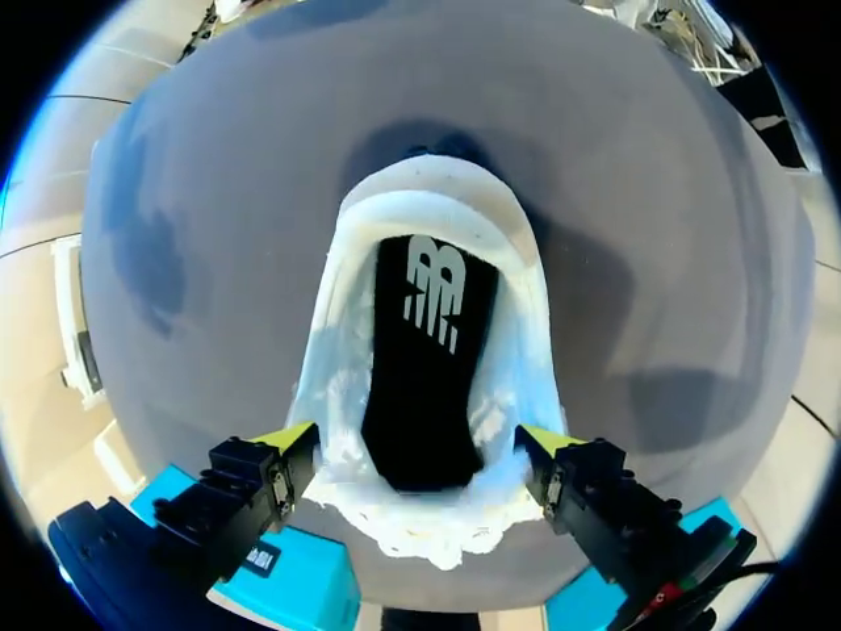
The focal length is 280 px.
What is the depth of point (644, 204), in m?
0.141
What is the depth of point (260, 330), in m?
0.200
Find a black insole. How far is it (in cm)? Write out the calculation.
Pixel: (422, 395)
Edges: (373, 361), (474, 369)
Size in pixels = √((474 - 373)² + (369 - 361)²) = 101 px
Real size ≈ 5.3 cm
Depth = focal length · real size / size in pixels = 280 · 5.3 / 101 = 14.7 cm
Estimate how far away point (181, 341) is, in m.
0.218
